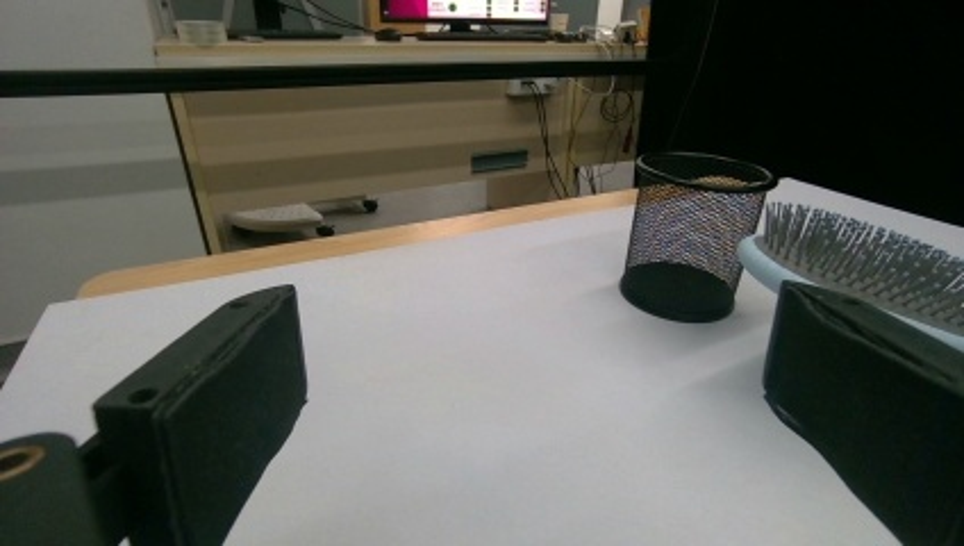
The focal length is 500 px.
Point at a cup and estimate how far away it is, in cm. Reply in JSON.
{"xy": [703, 189], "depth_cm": 29.7}
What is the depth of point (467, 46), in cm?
147.1
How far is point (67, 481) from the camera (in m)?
0.050
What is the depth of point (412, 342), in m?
0.313
